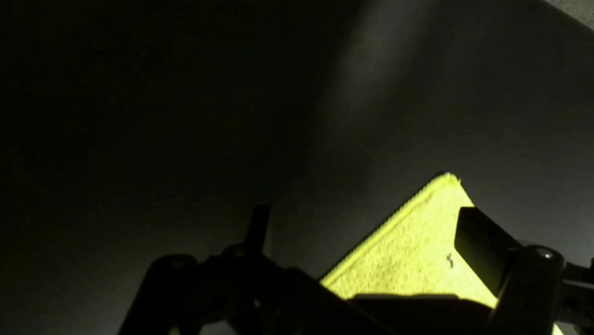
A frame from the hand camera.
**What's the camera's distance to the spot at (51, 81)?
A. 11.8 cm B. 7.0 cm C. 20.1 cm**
C.

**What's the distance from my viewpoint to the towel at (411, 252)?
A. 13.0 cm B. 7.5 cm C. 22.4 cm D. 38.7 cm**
C.

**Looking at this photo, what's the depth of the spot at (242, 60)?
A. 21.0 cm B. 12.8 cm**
A.

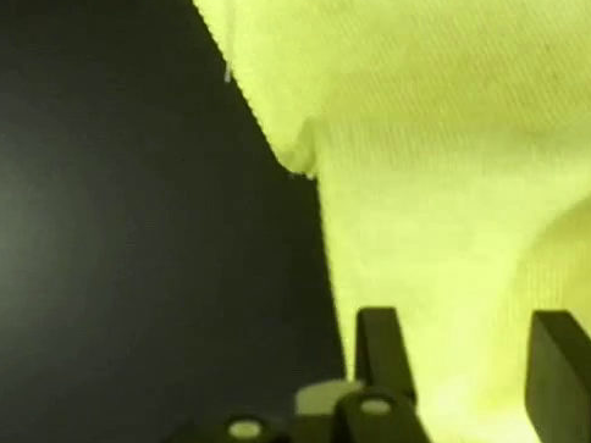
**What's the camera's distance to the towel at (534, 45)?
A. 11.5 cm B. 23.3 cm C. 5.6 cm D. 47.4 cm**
B.

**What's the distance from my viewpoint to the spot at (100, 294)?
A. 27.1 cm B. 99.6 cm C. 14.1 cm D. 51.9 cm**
A.

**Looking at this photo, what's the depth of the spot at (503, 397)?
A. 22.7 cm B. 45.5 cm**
A.

